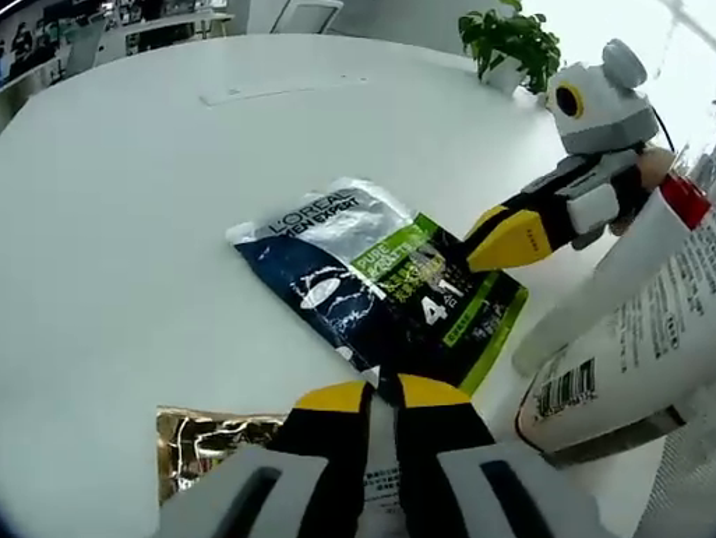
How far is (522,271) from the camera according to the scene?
0.643ft

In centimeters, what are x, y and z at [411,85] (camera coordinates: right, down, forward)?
(9.5, -33.5, 46.2)

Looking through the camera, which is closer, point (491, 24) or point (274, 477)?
point (274, 477)

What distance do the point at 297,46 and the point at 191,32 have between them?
2606mm

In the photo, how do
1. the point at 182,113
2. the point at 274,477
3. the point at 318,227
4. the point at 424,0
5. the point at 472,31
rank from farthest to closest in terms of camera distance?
the point at 424,0, the point at 472,31, the point at 182,113, the point at 318,227, the point at 274,477

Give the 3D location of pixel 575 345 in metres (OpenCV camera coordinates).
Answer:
(0.080, 0.031, 0.085)

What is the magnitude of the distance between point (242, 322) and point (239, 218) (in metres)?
0.073

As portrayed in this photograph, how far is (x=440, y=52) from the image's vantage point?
109.7cm

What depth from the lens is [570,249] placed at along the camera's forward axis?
0.231m

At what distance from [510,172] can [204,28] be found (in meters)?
3.351

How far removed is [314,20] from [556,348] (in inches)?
52.45

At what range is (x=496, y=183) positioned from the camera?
27.5cm

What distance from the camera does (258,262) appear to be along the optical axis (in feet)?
0.517

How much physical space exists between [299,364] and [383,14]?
10.394 feet

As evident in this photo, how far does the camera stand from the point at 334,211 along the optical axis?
19.5cm

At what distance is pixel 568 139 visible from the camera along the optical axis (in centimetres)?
16.3

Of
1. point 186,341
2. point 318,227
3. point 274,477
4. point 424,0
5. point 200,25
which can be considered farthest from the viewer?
point 200,25

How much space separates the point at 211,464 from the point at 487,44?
3.340ft

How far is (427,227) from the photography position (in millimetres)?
200

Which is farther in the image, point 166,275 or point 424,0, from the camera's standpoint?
point 424,0

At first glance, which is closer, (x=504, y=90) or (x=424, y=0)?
(x=504, y=90)

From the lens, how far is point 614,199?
0.114 m

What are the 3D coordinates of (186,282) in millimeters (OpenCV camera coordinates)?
(-93, 9, 140)
